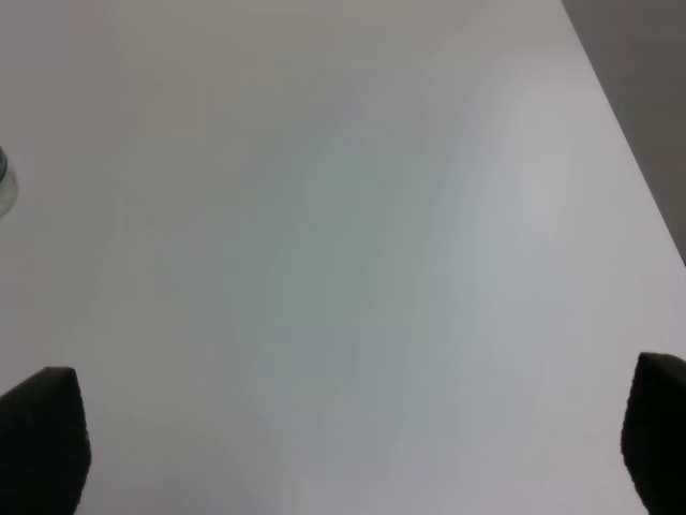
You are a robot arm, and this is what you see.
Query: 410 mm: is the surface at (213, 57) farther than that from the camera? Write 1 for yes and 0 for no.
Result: 1
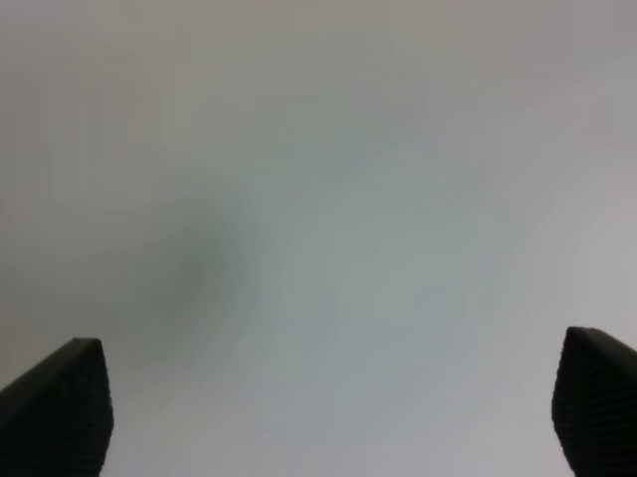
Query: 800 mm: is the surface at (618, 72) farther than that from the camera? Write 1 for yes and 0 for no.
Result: 0
